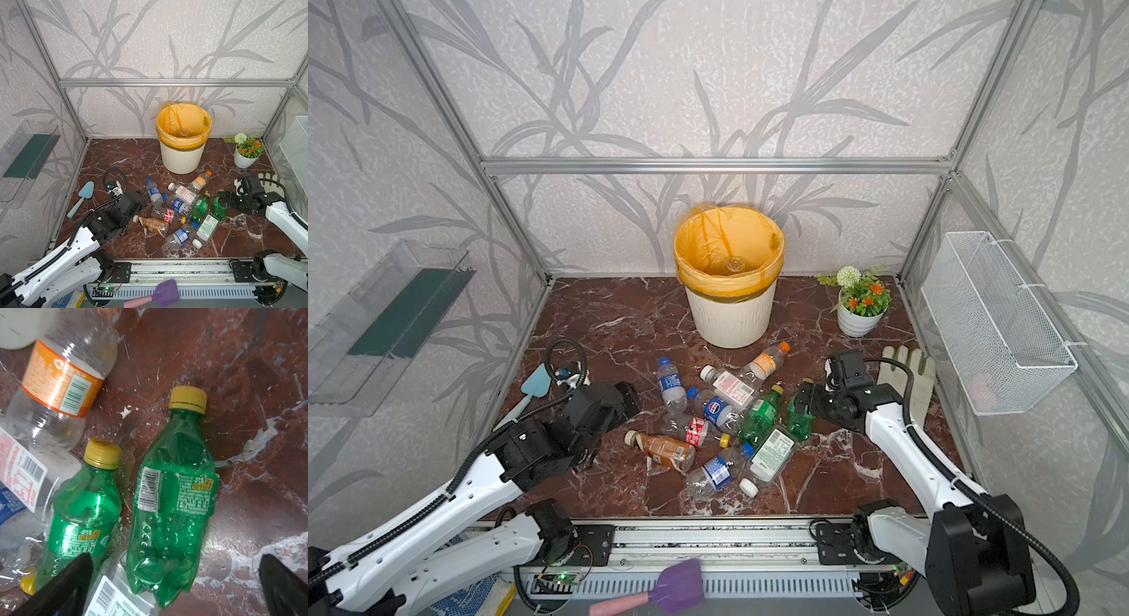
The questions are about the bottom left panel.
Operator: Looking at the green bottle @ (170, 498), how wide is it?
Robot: ~63 millimeters
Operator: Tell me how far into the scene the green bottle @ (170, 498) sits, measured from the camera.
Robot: ~138 millimeters
